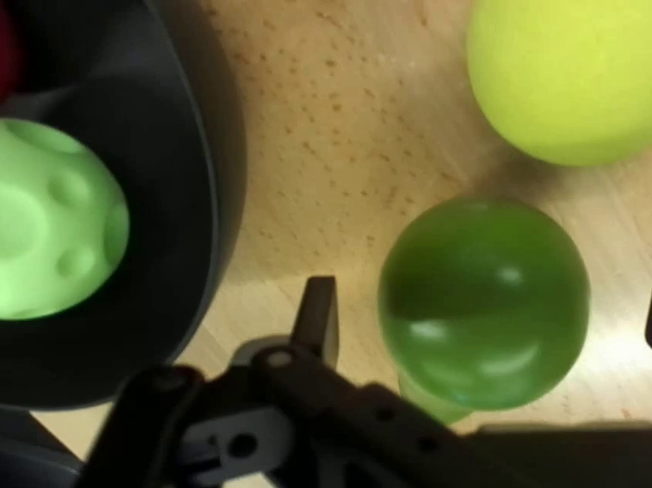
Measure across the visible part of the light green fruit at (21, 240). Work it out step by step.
Actual span ≈ 6.2 cm
Endpoints: (21, 119), (21, 320)
Span in the image = 320 - 119 = 201 px
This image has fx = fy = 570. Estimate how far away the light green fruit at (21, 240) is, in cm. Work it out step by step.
Distance = focal length * actual span / span in the image = 570 * 6.2 / 201 = 17.6 cm
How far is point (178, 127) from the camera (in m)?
0.198
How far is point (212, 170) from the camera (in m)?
0.132
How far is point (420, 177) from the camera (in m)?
0.195
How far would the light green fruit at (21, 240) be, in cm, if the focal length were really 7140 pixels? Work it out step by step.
Distance = focal length * actual span / span in the image = 7140 * 6.2 / 201 = 220.2 cm
